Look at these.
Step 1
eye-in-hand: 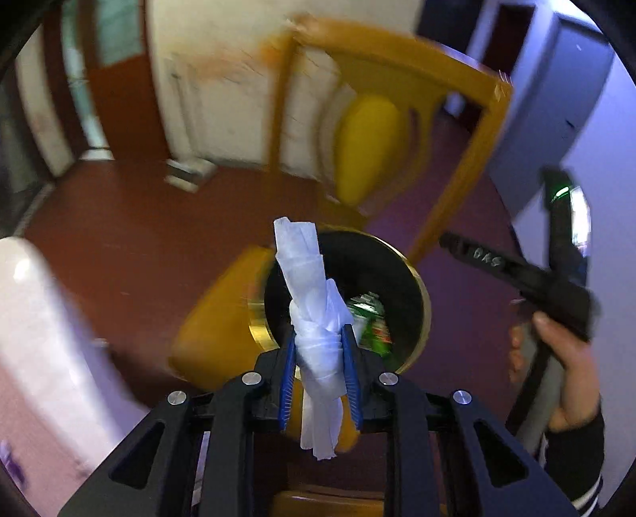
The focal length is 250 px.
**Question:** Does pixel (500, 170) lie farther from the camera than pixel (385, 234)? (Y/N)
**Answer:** Y

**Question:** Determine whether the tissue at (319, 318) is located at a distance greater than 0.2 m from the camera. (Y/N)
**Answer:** N

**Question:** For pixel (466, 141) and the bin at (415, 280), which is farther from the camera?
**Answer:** pixel (466, 141)

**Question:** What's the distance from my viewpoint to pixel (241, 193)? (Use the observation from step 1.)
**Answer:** about 1.33 m

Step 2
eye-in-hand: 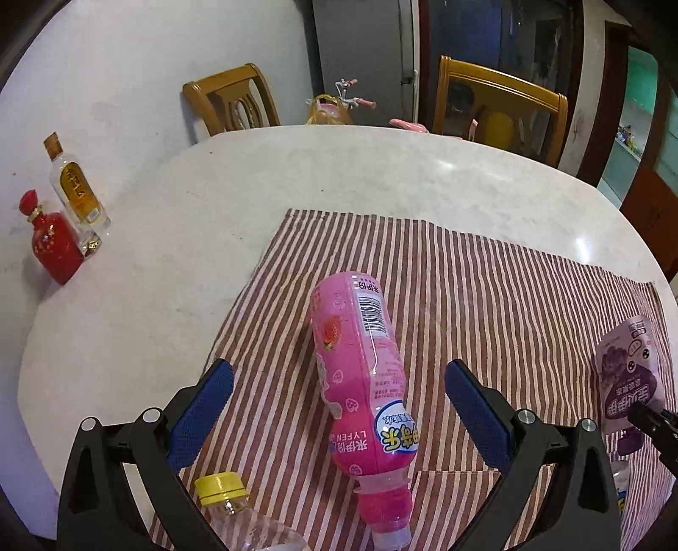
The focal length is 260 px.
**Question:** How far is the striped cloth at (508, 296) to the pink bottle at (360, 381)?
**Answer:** about 0.17 m

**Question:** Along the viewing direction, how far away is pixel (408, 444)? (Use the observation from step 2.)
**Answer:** about 0.11 m

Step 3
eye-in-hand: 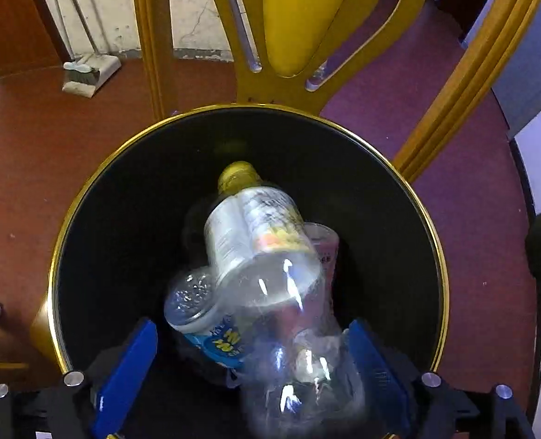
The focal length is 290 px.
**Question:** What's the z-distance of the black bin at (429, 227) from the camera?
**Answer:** about 0.16 m

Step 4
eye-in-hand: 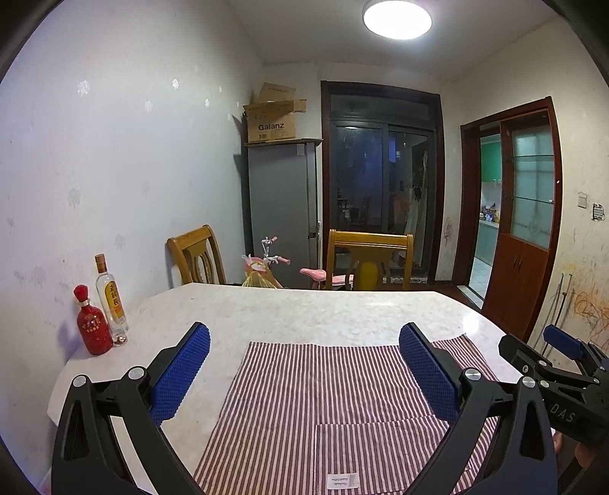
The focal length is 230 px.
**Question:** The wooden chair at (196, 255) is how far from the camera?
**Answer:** about 1.14 m

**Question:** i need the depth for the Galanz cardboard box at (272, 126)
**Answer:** about 1.74 m

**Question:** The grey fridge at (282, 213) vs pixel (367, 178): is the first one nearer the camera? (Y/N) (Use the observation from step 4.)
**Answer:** Y

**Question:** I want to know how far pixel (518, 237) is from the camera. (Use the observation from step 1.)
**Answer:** about 1.40 m

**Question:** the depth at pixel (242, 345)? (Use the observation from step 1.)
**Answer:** about 0.49 m

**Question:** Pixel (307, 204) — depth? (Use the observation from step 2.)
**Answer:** about 0.31 m

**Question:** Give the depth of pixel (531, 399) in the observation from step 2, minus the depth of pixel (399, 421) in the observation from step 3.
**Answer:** 0.09 m

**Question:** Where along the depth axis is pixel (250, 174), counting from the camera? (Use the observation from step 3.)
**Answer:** about 0.21 m

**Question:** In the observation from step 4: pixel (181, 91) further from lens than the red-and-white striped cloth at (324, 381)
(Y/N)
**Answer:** Y

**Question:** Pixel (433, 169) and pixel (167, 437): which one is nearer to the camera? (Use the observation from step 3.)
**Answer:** pixel (167, 437)

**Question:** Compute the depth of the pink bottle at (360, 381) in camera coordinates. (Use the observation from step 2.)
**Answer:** about 0.13 m

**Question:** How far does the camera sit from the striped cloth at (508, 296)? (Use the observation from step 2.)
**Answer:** about 0.21 m

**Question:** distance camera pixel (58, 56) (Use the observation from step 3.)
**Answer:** about 1.06 m

